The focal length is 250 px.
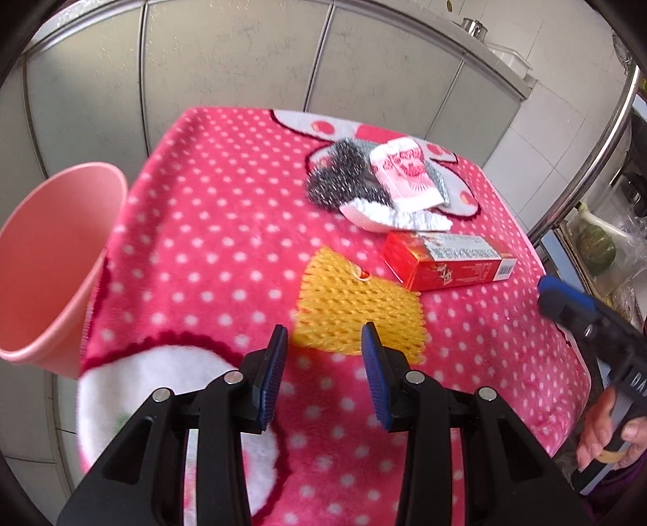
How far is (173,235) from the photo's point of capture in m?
0.147

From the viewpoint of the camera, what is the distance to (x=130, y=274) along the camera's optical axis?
112 mm

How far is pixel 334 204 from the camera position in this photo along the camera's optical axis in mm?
185

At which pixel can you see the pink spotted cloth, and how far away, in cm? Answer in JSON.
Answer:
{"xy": [210, 227], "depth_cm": 15.9}

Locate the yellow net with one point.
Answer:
(356, 308)

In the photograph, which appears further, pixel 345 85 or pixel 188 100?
pixel 345 85

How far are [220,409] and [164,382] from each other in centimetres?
6.0

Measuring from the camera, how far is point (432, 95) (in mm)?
520

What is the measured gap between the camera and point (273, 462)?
8.8 centimetres

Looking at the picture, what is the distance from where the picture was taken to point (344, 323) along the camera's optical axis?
0.129 metres

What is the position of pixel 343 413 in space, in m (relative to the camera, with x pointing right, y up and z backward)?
(0.010, -0.074, -0.111)

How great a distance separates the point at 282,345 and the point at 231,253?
2.90 inches

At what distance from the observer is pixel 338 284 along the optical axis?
139 millimetres

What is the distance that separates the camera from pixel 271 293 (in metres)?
0.143

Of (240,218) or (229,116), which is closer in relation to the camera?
(240,218)

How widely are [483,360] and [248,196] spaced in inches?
8.64

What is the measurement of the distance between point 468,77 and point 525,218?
0.536 metres

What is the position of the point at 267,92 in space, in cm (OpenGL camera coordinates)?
(-12.7, 38.5, -44.1)

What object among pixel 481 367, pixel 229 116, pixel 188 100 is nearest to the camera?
pixel 481 367
